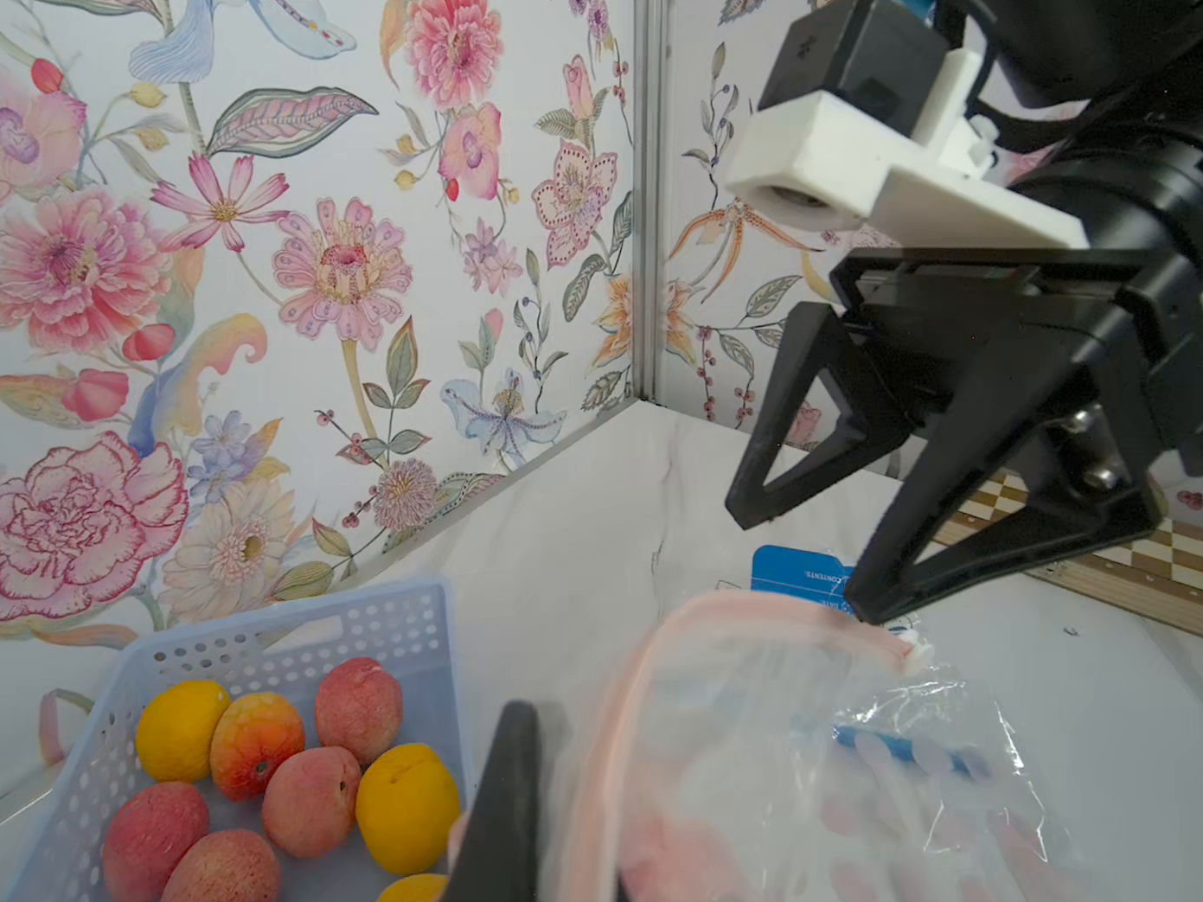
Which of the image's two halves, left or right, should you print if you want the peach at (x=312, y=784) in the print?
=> left
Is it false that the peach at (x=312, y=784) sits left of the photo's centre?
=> no
